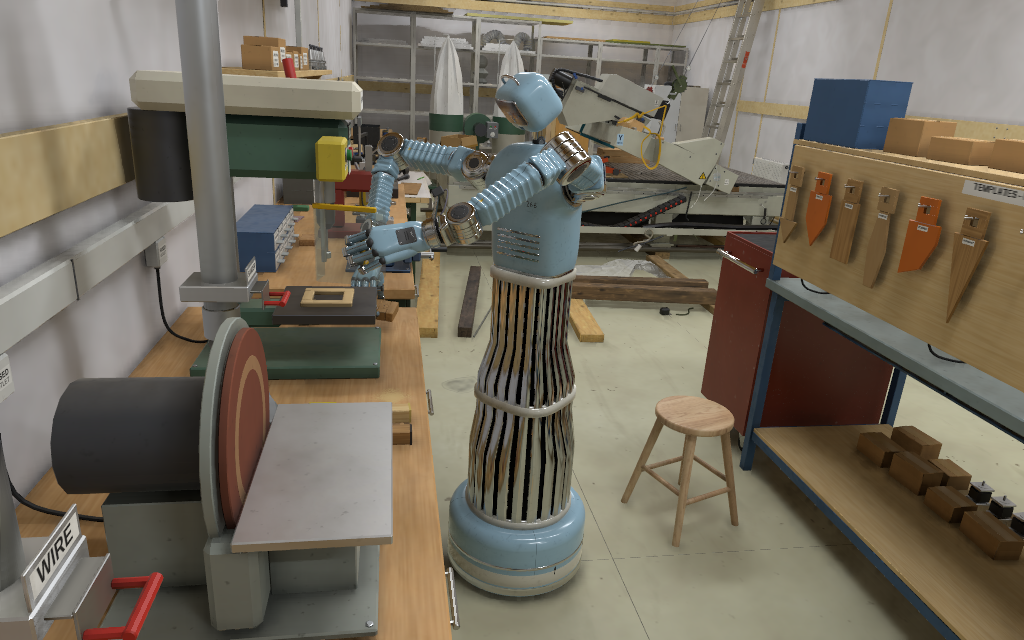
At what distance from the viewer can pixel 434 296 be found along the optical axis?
502.0cm

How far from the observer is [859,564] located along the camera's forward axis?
2530 millimetres

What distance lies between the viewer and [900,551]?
226.2 cm

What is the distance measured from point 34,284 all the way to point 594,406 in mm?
2816

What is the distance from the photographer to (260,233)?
247.1 cm

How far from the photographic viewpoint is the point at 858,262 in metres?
2.286

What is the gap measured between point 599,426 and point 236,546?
270.3 centimetres

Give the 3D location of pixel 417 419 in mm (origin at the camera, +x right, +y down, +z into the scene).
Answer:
(-208, 219, 1529)

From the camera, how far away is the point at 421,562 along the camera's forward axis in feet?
3.561

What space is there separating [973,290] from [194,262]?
7.451 ft

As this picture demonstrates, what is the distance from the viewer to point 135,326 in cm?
170.9

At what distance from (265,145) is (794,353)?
2389 mm

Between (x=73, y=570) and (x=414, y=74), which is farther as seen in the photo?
(x=414, y=74)

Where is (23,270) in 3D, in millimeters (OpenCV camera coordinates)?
(-836, -85, 1188)

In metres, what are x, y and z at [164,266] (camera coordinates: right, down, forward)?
(-0.965, -0.149, 1.927)

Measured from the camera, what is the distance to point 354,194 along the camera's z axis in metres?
4.063

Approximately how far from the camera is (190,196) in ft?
5.263

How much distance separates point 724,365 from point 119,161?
265.7 centimetres

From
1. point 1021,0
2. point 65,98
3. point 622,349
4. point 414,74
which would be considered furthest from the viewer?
point 414,74

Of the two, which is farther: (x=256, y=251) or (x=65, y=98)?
(x=256, y=251)

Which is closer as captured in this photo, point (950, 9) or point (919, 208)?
point (919, 208)

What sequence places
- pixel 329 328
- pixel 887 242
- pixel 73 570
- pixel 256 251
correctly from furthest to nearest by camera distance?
pixel 256 251, pixel 887 242, pixel 329 328, pixel 73 570

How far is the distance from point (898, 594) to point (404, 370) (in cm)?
190.2
